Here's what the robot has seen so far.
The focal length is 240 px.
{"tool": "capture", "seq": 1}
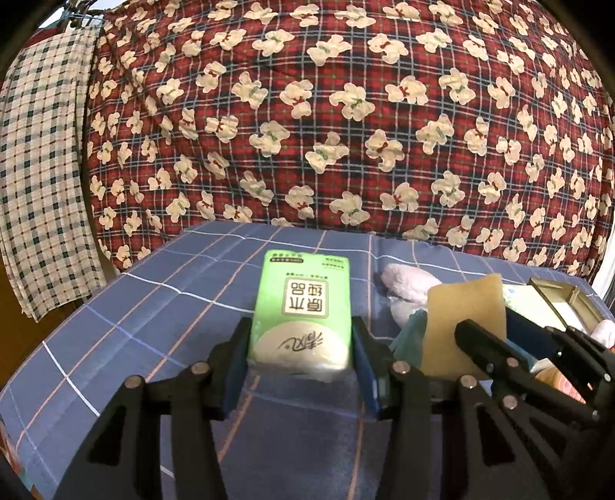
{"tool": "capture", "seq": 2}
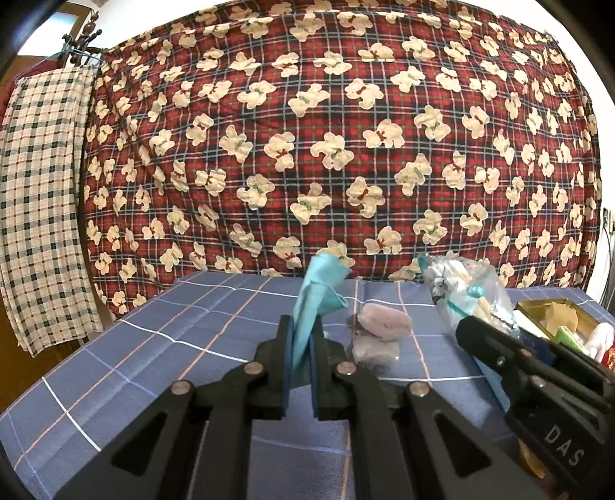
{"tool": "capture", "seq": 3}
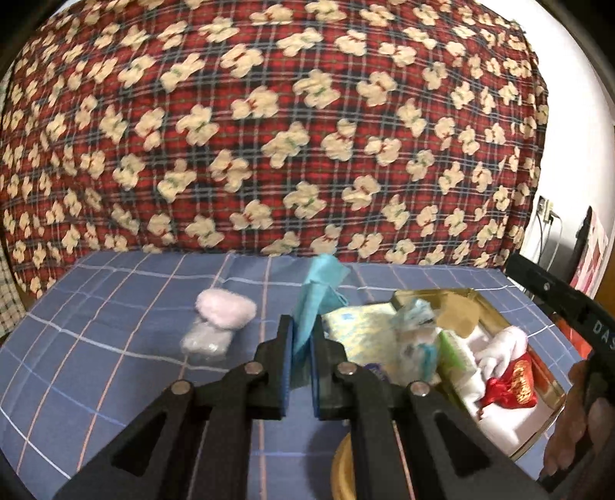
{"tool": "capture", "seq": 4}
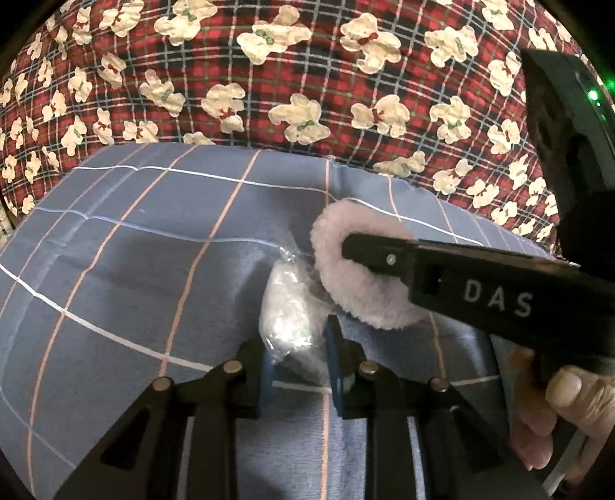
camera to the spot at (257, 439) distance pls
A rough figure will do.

9 cm

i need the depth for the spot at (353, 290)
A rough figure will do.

12 cm

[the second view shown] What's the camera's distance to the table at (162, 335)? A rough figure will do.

28 cm

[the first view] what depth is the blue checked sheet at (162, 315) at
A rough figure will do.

23 cm

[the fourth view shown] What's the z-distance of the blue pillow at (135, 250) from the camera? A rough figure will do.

14 cm

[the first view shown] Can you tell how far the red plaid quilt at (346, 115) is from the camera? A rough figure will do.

34 cm

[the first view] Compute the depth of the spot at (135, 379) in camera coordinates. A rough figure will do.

6 cm

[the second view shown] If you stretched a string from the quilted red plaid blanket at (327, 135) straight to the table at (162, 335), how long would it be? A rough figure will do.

43 cm

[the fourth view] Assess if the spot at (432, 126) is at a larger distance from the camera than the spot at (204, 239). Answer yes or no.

yes

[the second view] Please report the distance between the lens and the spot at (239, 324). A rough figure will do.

32 cm

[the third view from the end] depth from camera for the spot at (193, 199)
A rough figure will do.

47 cm

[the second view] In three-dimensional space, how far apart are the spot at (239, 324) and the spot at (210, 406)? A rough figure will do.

27 cm

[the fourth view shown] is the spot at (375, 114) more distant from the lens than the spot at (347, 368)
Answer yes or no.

yes

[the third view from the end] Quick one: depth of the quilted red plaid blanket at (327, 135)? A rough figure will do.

38 cm

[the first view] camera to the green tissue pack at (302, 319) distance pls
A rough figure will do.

11 cm

